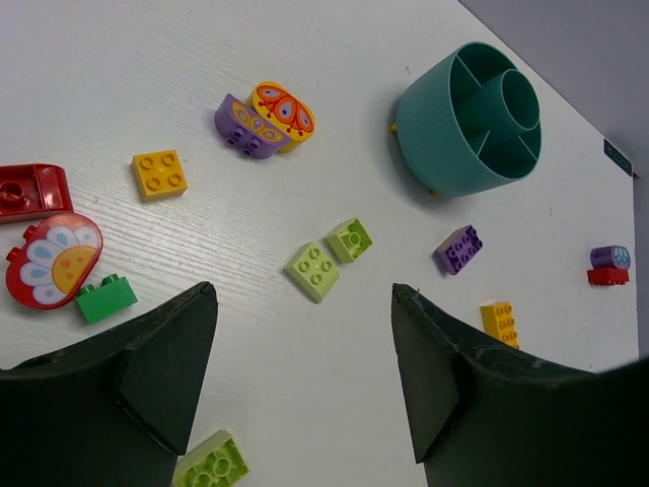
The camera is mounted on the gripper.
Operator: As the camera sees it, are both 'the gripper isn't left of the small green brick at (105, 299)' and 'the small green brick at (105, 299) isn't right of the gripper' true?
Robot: Yes.
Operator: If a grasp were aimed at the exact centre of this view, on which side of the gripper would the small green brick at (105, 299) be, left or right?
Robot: Left.
